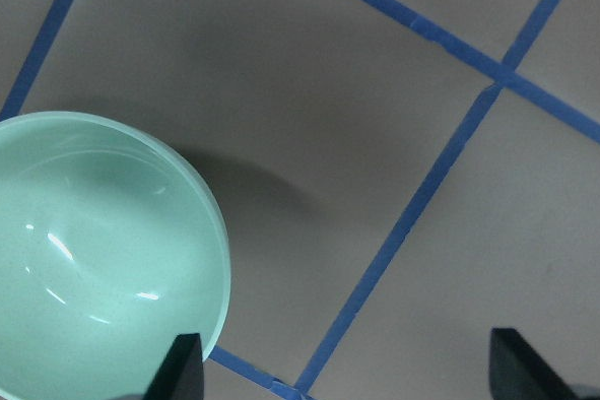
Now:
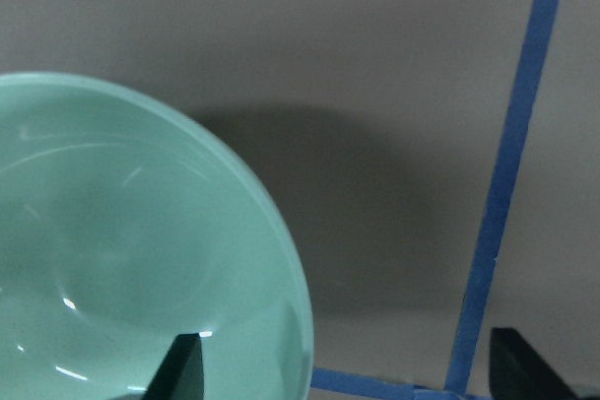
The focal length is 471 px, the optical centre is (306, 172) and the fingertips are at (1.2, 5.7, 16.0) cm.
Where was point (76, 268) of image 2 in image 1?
[76, 225]
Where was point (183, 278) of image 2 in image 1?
[146, 254]
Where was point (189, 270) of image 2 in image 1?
[152, 250]
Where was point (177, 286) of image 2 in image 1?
[140, 258]
